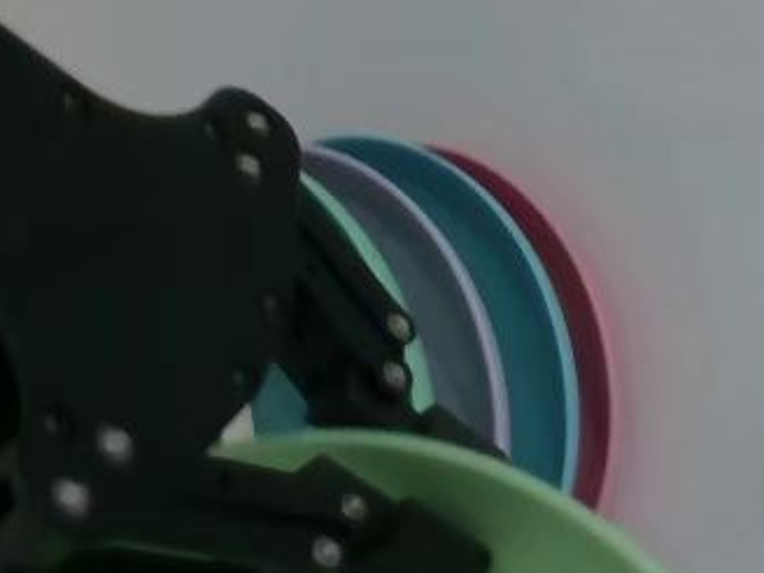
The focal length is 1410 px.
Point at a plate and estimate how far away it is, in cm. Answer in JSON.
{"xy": [446, 308], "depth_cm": 44.3}
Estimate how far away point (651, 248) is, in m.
0.485
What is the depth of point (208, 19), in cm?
59.7
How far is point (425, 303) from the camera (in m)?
0.443
